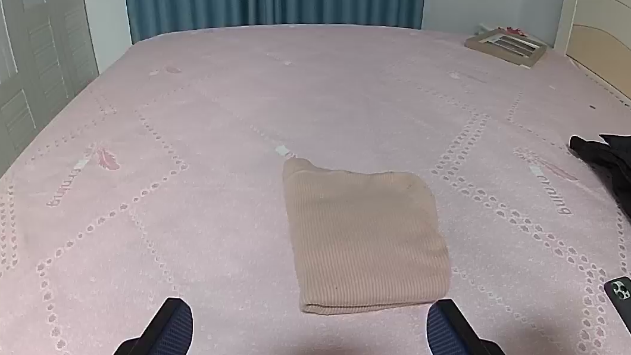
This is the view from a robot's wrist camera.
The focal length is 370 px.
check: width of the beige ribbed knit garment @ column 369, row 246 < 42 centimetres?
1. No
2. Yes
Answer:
2. Yes
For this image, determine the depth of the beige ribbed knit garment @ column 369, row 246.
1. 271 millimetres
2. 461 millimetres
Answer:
2. 461 millimetres
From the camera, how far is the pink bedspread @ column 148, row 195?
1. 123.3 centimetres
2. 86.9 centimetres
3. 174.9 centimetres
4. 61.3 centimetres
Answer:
4. 61.3 centimetres
